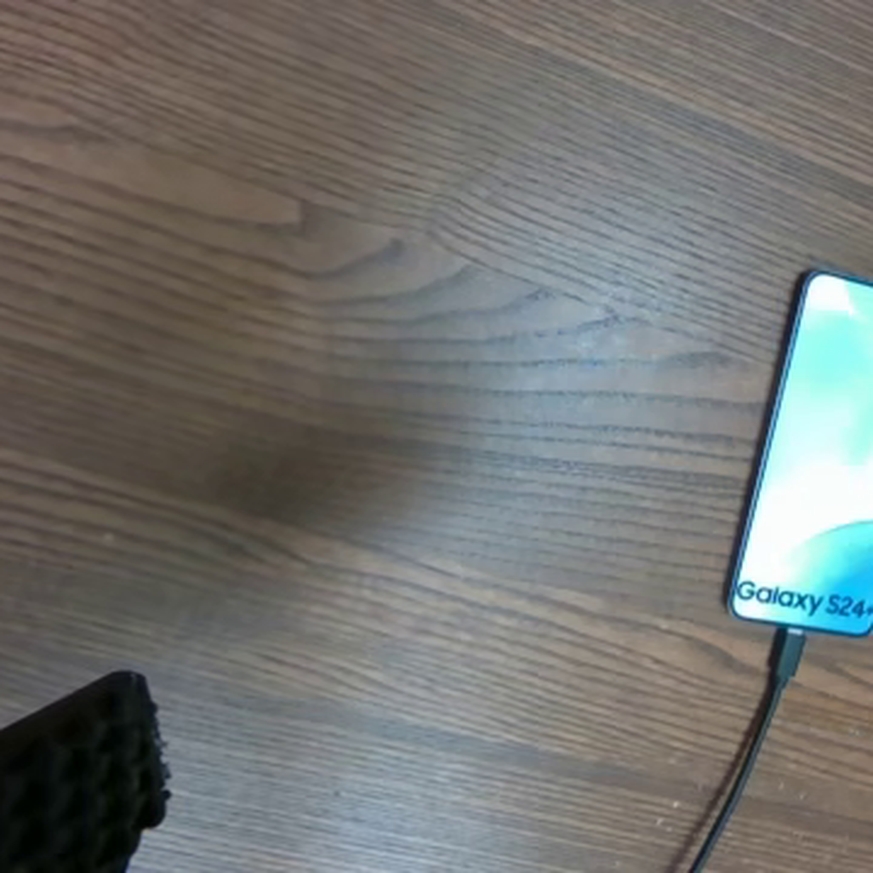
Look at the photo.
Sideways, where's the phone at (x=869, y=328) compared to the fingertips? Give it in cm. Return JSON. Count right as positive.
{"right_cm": 14.3}
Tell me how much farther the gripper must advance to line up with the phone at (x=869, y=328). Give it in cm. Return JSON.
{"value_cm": 25.7}
